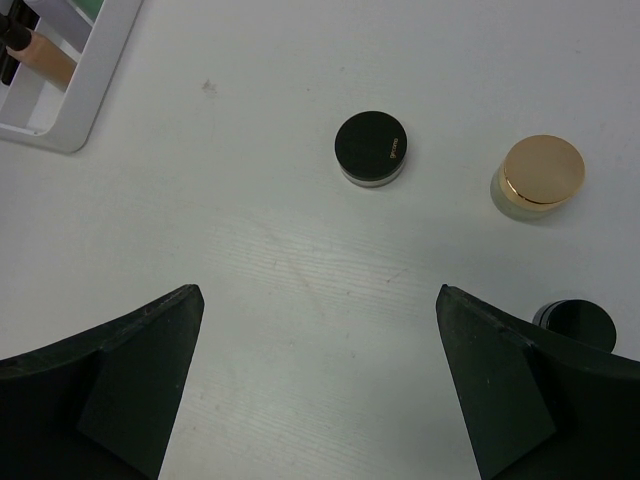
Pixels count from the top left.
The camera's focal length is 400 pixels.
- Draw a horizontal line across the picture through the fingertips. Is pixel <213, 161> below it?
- No.
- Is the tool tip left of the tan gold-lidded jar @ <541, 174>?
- Yes
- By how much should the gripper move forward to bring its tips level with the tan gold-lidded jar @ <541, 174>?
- Looks like 0.139 m.
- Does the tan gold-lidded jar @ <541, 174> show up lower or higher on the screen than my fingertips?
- The tan gold-lidded jar @ <541, 174> is higher in the picture.
